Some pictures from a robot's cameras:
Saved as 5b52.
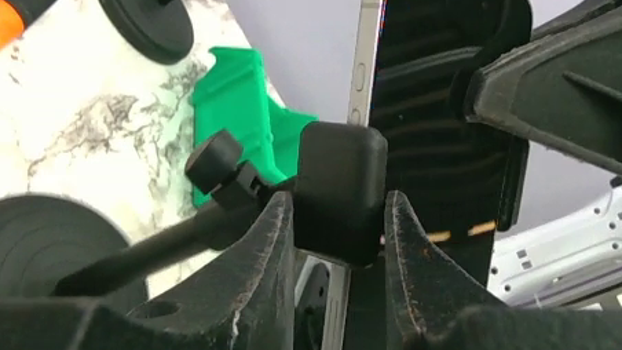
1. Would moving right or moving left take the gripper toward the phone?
right
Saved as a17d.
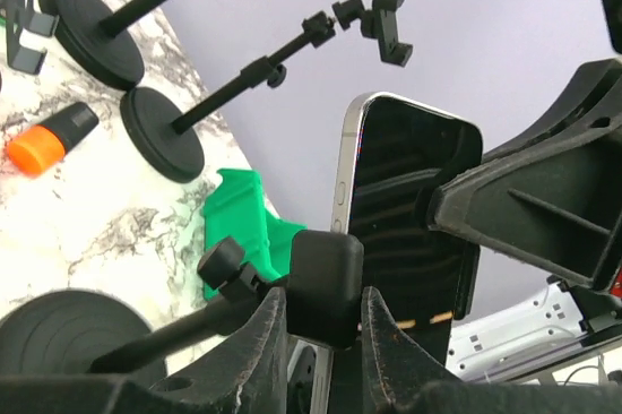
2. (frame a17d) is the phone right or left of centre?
right
